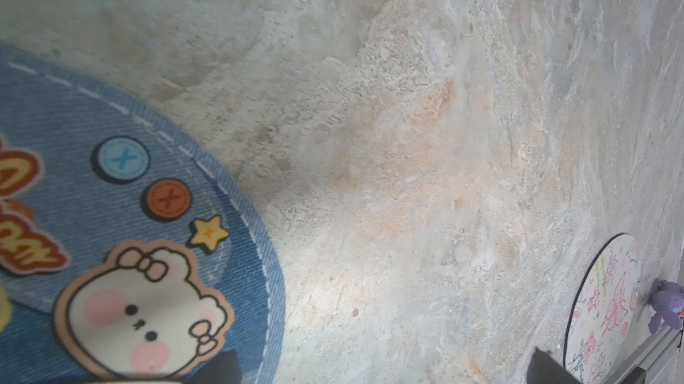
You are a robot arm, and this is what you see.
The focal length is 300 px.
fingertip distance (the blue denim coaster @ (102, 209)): 100 mm
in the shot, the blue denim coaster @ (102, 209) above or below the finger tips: above
